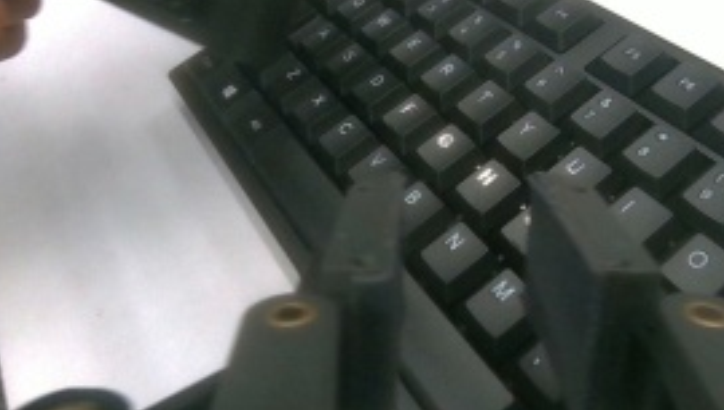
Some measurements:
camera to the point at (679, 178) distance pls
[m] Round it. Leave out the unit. 0.14
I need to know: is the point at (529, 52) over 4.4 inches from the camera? Yes
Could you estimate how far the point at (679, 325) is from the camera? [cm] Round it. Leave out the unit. 6
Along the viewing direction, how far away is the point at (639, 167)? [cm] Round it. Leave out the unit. 14
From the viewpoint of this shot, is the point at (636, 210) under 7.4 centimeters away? No
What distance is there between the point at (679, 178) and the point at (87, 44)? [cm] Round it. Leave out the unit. 28
